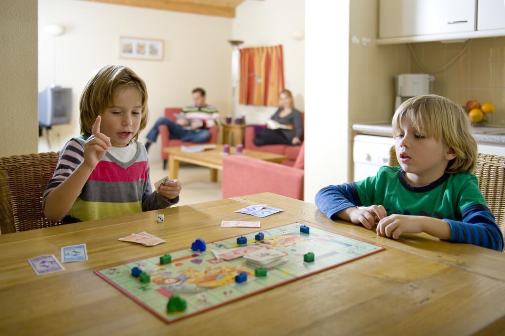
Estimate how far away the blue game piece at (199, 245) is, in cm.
115.5
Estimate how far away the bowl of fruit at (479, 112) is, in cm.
329.7
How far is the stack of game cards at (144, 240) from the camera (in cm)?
124.5
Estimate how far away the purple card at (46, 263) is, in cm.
107.2
